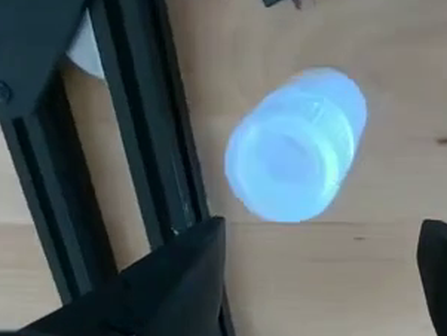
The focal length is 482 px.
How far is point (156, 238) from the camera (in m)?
0.199
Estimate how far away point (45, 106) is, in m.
0.195
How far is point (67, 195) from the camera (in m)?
0.206
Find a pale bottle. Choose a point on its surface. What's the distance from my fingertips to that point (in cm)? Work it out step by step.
Where the fingertips would meet: at (325, 244), depth ≈ 11.0 cm
Pale bottle: at (296, 162), depth ≈ 13.0 cm
Forward = object depth - fingertip depth = 13.0 - 11.0 = 2.0 cm
Right of the fingertips ≈ -0.6 cm
Down from the fingertips ≈ -1.8 cm
Distance = √(forward² + right² + down²) = √(2.0² + (-0.6)² + (-1.8)²) = 2.8 cm
